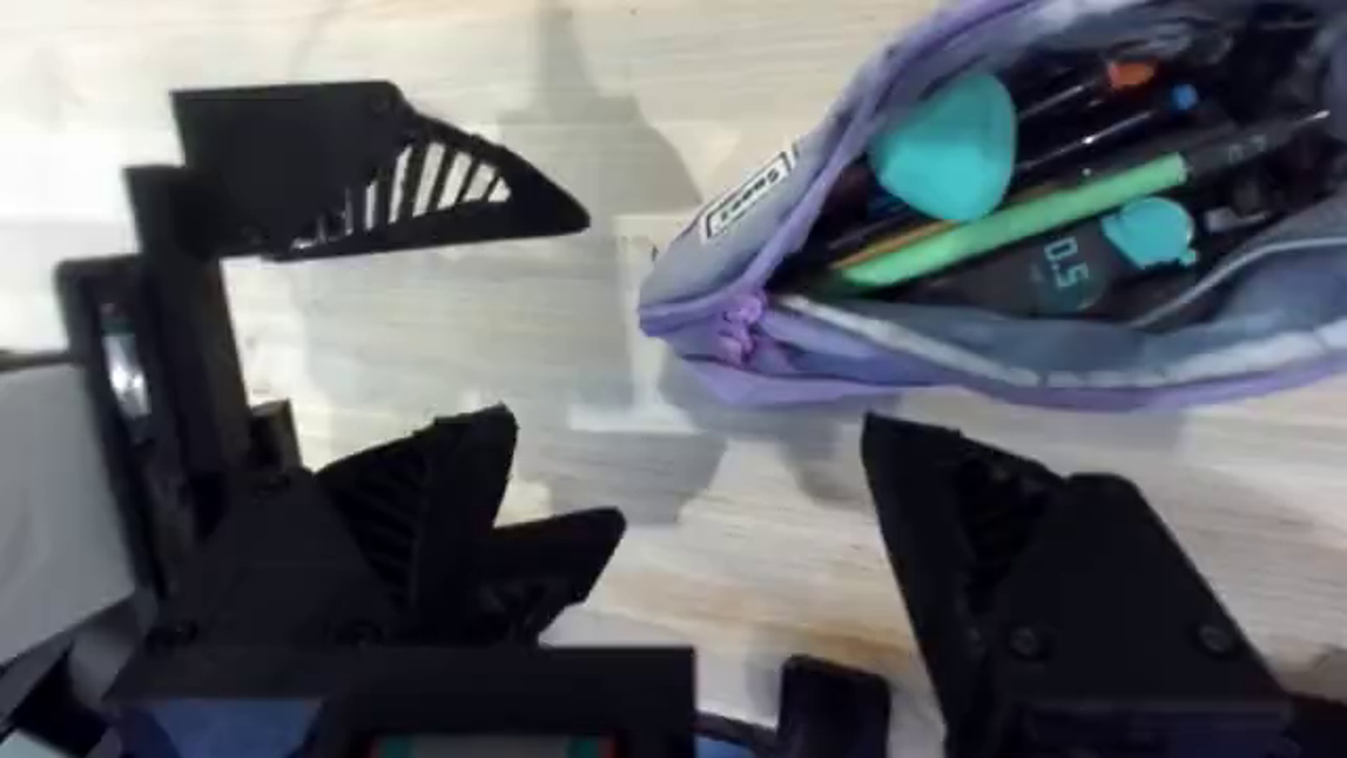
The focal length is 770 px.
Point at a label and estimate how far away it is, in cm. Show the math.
Location: (750, 192)
Opposite edges: (701, 234), (795, 153)
Size in pixels = √((795 - 701)² + (234 - 153)²) = 124 px
Physical size ≈ 3.8 cm
Distance = focal length × physical size / size in pixels = 770 × 3.8 / 124 = 23.6 cm
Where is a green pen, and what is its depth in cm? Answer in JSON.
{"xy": [1059, 209], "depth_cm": 21.6}
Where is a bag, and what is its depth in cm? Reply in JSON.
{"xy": [994, 361], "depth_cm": 19.0}
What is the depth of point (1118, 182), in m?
0.210
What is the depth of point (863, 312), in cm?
20.4
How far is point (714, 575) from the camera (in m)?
0.343
